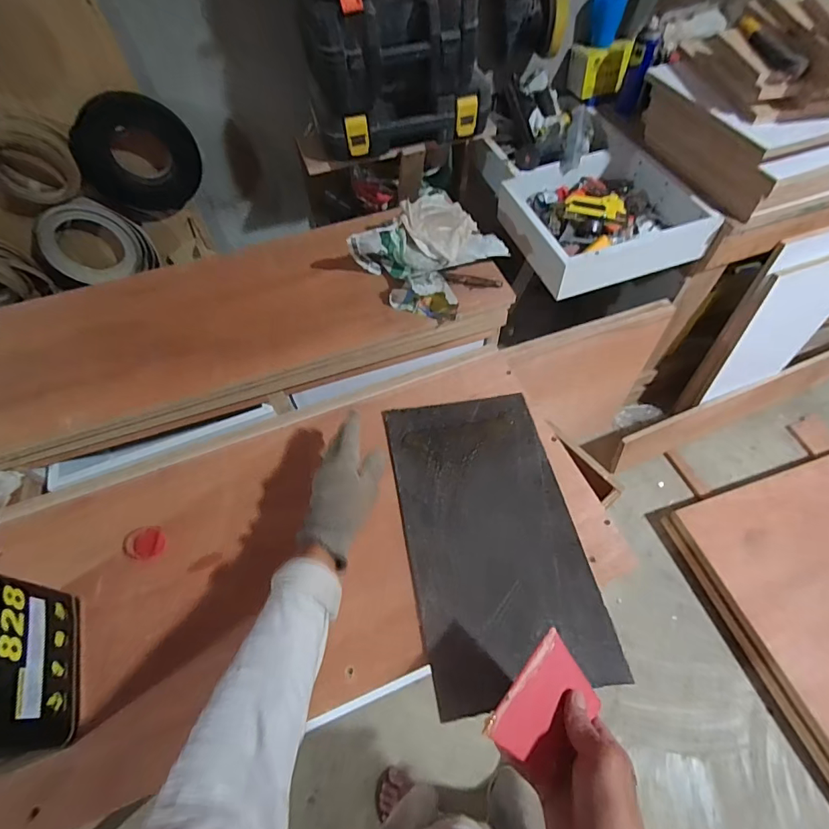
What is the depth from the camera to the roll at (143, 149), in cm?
111.5
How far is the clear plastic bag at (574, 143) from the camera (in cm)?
119.2
